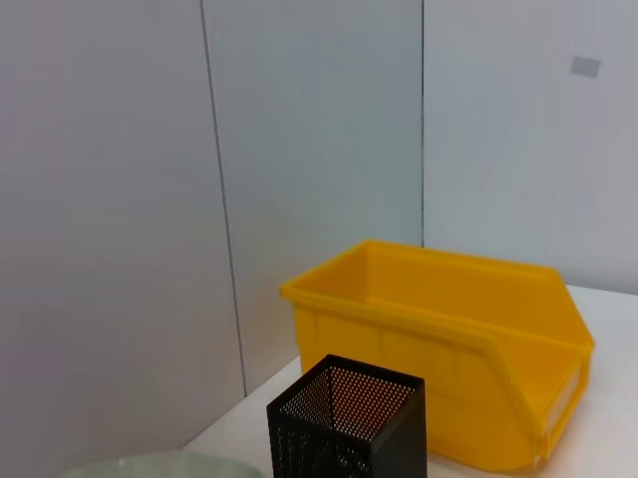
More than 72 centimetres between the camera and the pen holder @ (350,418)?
No.
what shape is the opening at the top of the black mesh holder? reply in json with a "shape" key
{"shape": "square"}
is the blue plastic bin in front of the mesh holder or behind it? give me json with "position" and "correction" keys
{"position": "behind", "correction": "the plastic bin is yellow-orange, not blue"}
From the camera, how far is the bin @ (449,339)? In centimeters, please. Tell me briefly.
41.8 centimetres or so.
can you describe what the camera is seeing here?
a yellow-orange plastic bin sits on a white surface, with a black mesh holder standing in front of it. plain whitish panels make up the background, and the edge of something pale green and rounded pokes in at the bottom left.
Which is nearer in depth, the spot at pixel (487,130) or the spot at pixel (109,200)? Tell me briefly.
The spot at pixel (109,200), it seems.
